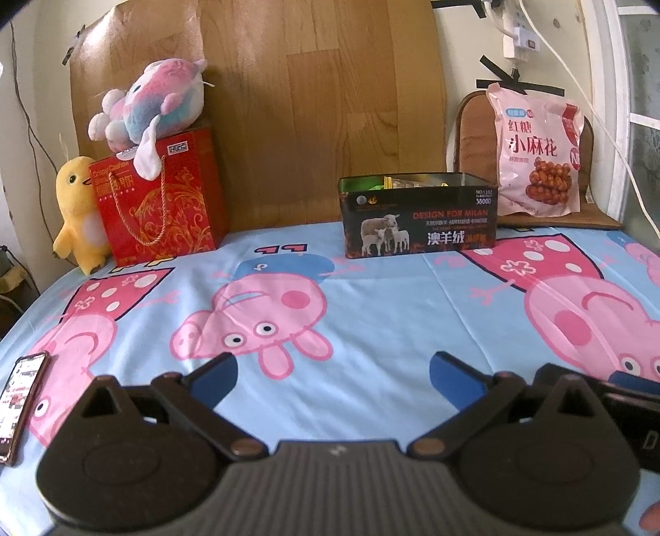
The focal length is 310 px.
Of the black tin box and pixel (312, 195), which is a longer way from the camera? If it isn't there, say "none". Pixel (312, 195) is further.
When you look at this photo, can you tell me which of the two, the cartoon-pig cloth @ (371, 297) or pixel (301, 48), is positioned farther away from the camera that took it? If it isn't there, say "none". Pixel (301, 48) is further away.
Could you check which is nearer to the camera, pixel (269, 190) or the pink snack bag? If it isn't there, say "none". It looks like the pink snack bag is nearer.
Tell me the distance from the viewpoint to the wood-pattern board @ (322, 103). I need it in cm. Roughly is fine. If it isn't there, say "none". Depth: 45 centimeters.
